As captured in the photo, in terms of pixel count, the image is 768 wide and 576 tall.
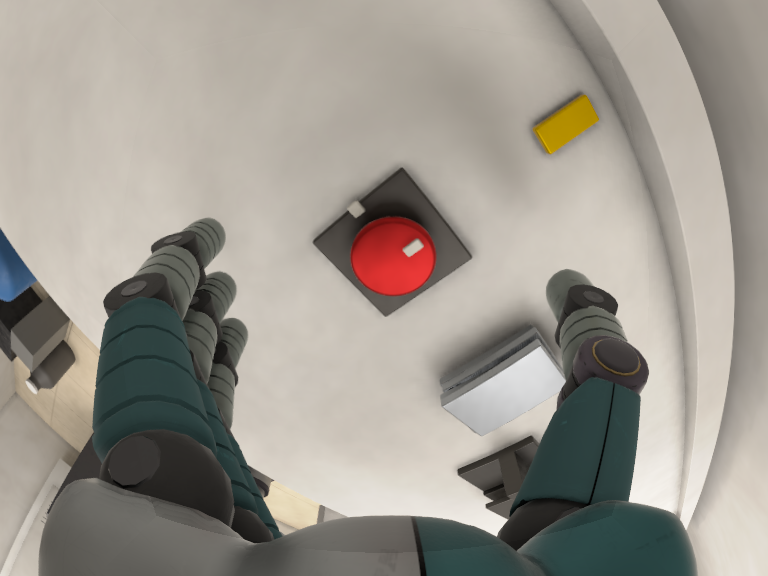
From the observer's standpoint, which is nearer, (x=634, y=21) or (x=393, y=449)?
(x=634, y=21)

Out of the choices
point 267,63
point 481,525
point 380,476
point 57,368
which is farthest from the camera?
point 57,368

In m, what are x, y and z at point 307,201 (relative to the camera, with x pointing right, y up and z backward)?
(-0.059, 0.067, -0.250)

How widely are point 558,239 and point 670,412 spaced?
432mm

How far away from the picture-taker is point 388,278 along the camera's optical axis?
0.25 metres

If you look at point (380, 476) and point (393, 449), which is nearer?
point (393, 449)

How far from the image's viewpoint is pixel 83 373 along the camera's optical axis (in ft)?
5.11

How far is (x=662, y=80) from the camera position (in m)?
0.15

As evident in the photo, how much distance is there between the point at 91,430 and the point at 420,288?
3292 mm

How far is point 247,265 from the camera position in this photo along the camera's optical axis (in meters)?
0.28

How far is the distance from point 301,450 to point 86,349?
196.1cm

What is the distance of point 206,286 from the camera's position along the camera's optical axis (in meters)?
0.18

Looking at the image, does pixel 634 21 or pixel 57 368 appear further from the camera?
pixel 57 368

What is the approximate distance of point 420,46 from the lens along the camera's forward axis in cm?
19.1

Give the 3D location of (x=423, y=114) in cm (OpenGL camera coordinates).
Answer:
(2.8, 12.3, -21.6)

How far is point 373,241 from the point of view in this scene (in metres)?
0.24

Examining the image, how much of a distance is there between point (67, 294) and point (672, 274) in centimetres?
71.9

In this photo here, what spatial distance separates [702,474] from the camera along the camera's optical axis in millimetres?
489

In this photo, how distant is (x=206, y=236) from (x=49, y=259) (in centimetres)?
34.6

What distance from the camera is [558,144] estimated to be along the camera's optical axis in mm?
212

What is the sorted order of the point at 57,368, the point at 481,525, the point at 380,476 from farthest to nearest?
1. the point at 57,368
2. the point at 481,525
3. the point at 380,476

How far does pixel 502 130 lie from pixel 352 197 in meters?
0.12

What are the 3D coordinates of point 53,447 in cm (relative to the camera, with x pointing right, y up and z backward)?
(-349.8, -168.8, -203.3)
